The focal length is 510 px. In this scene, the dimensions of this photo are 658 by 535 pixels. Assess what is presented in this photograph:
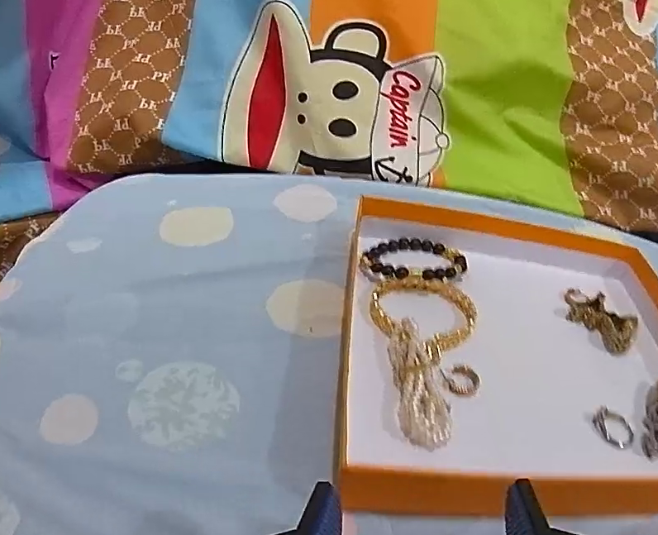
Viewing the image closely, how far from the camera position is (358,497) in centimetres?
17.1

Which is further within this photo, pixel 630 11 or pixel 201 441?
pixel 630 11

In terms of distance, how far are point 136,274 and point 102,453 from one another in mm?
124

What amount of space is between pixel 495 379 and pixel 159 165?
14.19 inches

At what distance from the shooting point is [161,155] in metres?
0.45

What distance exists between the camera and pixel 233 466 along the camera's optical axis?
19.1 centimetres

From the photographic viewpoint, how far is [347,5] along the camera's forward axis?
439 mm

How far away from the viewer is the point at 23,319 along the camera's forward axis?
9.96 inches

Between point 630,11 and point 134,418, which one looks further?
point 630,11

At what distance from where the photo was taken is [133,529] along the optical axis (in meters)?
0.16

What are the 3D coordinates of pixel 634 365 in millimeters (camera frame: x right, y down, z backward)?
(181, 54, -260)

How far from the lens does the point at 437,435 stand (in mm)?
207

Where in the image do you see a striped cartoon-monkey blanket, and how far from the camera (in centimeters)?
[421, 31], 45.8 centimeters

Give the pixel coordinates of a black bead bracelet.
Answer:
(415, 260)

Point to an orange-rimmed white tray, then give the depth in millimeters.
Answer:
(554,491), 164 millimeters

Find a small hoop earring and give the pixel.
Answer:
(464, 380)

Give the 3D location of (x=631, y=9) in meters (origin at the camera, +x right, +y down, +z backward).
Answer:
(0.339, -0.335, -0.482)

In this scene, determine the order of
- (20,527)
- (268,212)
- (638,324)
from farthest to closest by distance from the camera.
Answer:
(268,212)
(638,324)
(20,527)

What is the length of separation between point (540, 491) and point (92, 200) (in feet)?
1.20

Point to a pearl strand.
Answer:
(421, 361)

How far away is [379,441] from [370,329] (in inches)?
2.81

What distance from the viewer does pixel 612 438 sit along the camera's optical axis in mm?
211
